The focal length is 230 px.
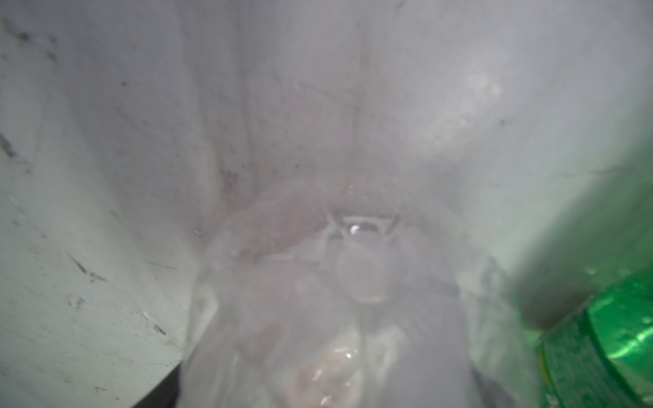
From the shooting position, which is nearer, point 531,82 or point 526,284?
point 531,82

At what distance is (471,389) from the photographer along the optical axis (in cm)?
5.8

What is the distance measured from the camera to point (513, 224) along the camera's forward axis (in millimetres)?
74

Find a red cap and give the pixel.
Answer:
(335, 300)

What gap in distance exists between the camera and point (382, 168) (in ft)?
0.226

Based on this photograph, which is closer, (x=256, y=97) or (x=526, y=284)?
(x=256, y=97)

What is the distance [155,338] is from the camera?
0.138 m

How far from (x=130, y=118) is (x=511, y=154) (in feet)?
0.364

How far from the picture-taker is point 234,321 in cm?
7.1

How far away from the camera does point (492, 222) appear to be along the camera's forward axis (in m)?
0.074

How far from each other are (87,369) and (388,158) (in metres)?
0.262

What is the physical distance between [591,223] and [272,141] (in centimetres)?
10.1

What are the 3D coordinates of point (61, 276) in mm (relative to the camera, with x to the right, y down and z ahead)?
(-132, 37, 115)

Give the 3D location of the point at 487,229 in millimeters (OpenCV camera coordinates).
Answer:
(54, 10, 76)

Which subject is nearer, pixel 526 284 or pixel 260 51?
pixel 260 51

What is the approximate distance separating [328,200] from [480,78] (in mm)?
51

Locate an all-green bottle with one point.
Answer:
(618,335)

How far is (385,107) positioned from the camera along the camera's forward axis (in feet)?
0.198

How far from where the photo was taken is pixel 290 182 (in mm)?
75
